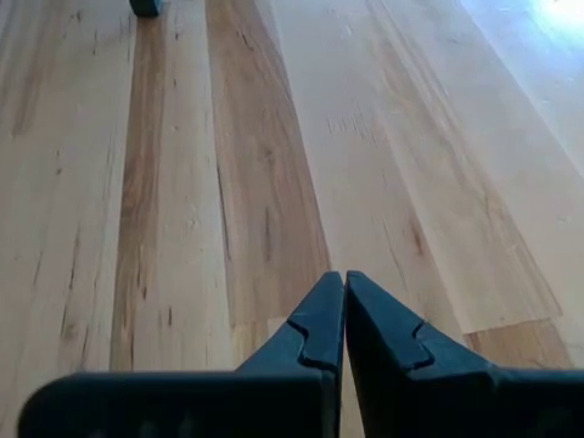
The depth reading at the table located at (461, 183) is 18.8 cm.
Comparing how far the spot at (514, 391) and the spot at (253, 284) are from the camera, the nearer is the spot at (514, 391).
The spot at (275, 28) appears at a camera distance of 25.7 cm.
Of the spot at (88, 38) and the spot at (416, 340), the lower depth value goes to the spot at (416, 340).
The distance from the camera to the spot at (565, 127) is 20.9 cm.
